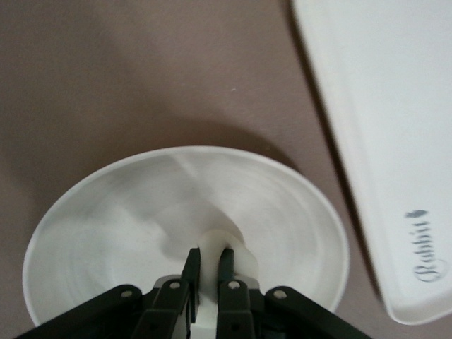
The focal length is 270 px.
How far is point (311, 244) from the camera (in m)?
0.188
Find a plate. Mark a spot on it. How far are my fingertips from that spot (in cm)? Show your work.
Where the fingertips would meet: pixel (211, 276), depth ≈ 16.4 cm
Plate: pixel (126, 226), depth ≈ 17.1 cm
Ahead = object depth − fingertip depth = 17.1 − 16.4 = 0.7 cm
Right of the fingertips ≈ -5.4 cm
Down from the fingertips ≈ -2.8 cm
Total distance = √(ahead² + right² + down²) = √(0.7² + (-5.4)² + (-2.8)²) = 6.1 cm
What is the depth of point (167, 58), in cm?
13.8
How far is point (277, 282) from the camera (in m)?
0.202
